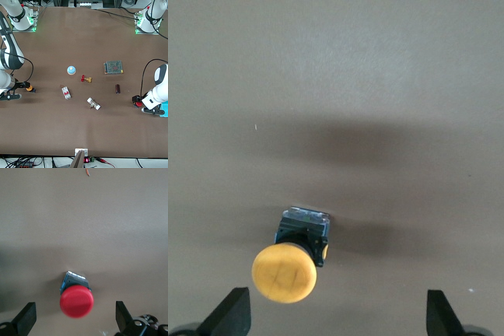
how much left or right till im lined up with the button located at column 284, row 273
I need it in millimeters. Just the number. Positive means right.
-34
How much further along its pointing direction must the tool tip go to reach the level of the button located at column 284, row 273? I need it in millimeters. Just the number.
16
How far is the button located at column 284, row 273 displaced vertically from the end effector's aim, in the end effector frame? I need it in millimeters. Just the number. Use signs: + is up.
7
